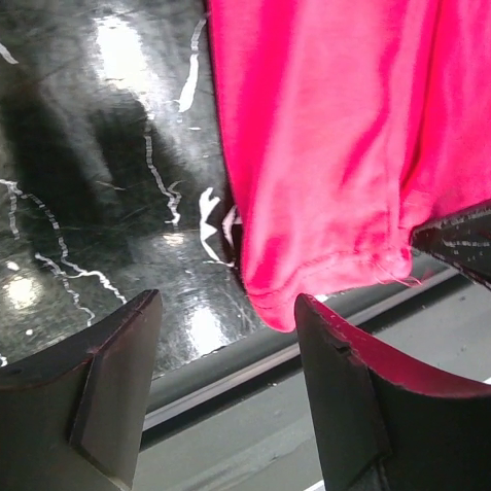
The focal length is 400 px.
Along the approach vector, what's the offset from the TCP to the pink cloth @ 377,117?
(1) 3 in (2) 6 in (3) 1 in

1

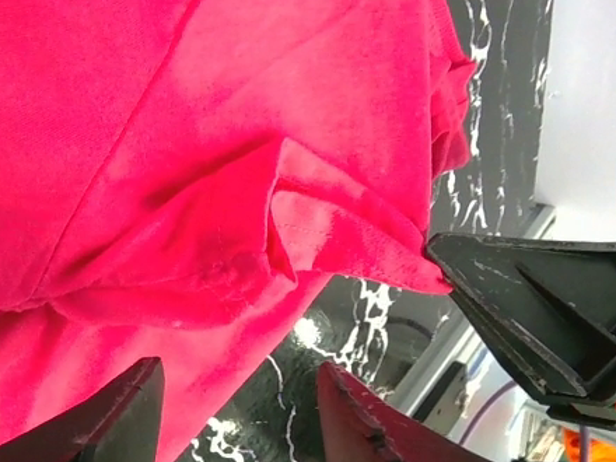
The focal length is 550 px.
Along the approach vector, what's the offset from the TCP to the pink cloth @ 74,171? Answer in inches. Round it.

2 in

